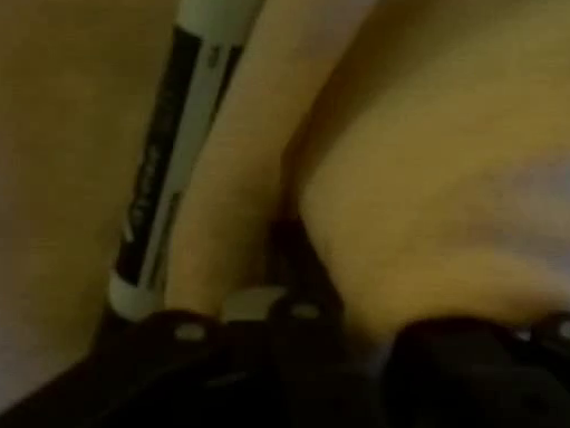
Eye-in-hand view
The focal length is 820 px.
1. What's the distance from my viewpoint to the marker at pixel (177, 123) (inches)?
7.0 inches
2. Farther one, the point at (329, 107) or the point at (70, 258)?
the point at (70, 258)
3. What's the depth to the point at (77, 54) (inches)?
7.7 inches
